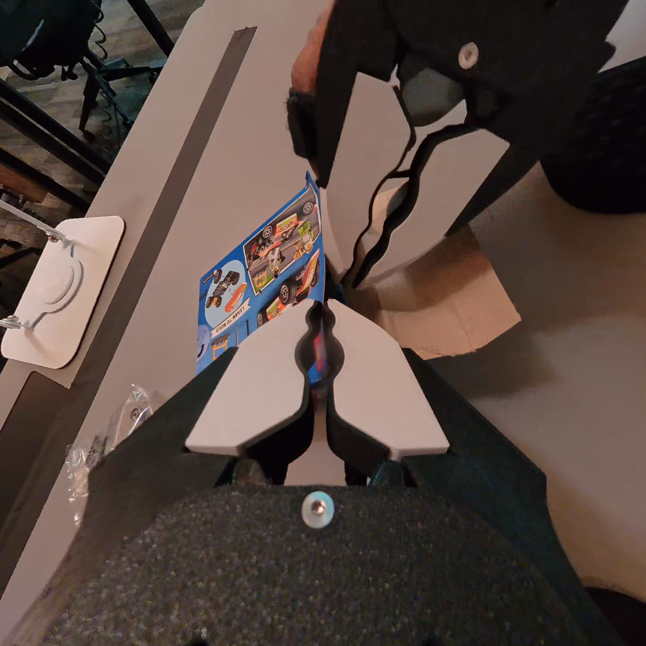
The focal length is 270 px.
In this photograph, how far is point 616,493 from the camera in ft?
0.541

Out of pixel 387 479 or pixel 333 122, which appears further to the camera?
pixel 333 122

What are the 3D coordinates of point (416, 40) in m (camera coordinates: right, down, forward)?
(0.030, -0.090, 0.086)

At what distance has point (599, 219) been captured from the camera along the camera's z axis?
0.208 m

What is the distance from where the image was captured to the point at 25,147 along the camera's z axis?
2283mm

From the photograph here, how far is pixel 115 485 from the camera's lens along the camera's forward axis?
0.055m

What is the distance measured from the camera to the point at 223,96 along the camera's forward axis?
1.333ft

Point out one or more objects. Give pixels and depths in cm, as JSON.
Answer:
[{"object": "lego box", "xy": [265, 265], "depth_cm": 18.4}, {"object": "dark strip", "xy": [195, 146], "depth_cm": 39.4}, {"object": "office chair", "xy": [52, 35], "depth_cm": 151.3}]

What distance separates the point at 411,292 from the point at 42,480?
443mm

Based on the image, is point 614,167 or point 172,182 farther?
point 172,182

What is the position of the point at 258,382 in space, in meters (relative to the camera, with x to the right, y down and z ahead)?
(-0.019, 0.018, 0.080)

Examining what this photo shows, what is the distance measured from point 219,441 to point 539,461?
21.4cm

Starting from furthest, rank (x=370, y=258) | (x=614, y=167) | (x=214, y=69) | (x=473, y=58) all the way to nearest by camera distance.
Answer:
(x=214, y=69) > (x=614, y=167) > (x=370, y=258) > (x=473, y=58)

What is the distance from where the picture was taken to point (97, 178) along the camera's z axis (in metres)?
1.572

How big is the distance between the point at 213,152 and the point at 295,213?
0.285m

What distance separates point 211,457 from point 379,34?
0.135 m

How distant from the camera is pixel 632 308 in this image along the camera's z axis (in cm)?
18.7

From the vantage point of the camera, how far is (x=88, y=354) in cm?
34.2
